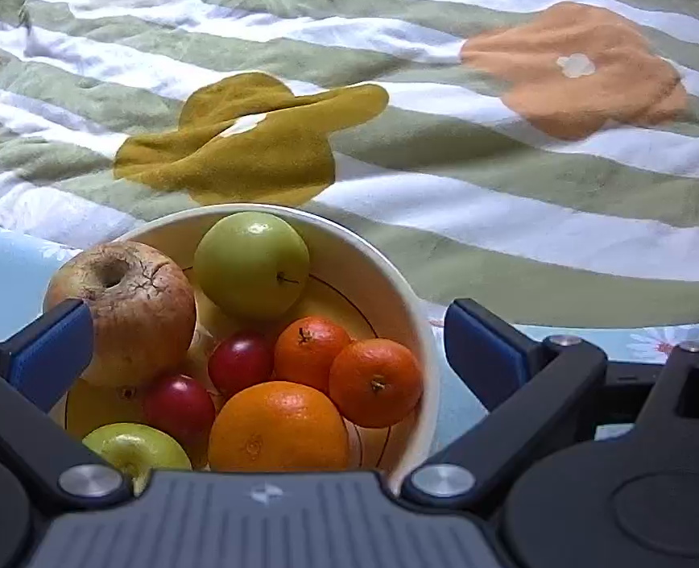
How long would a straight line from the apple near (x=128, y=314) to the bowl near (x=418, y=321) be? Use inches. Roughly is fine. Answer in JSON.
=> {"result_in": 5}
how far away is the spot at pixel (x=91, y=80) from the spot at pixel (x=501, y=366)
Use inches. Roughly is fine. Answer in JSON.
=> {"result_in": 32}
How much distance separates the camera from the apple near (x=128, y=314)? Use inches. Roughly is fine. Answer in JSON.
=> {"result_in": 10}
